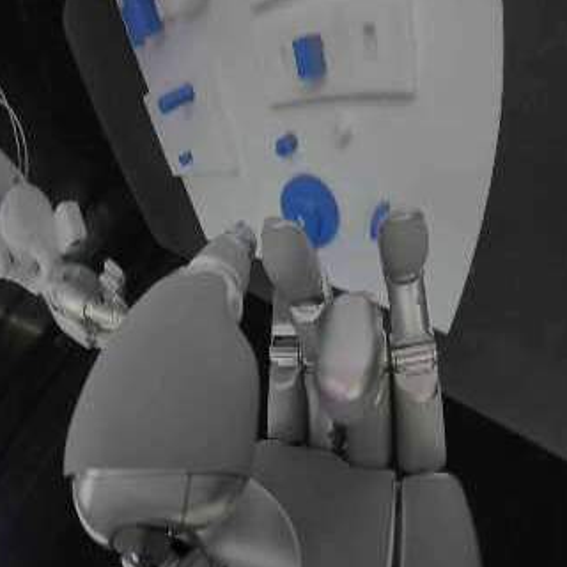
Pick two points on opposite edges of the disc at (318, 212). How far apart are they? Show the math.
Actual span ~ 5.9 cm
Edges: (286, 182), (338, 231)
Span in pixels = sqrt((338 - 286)**2 + (231 - 182)**2) = 71 px
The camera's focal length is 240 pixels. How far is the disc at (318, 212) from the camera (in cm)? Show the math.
Depth = focal length * actual span / span in pixels = 240 * 5.9 / 71 = 19.9 cm
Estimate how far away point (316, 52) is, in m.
0.118
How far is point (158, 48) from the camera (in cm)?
20.2
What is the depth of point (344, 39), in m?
0.110
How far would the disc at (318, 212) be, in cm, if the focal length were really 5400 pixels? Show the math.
Depth = focal length * actual span / span in pixels = 5400 * 5.9 / 71 = 448.7 cm
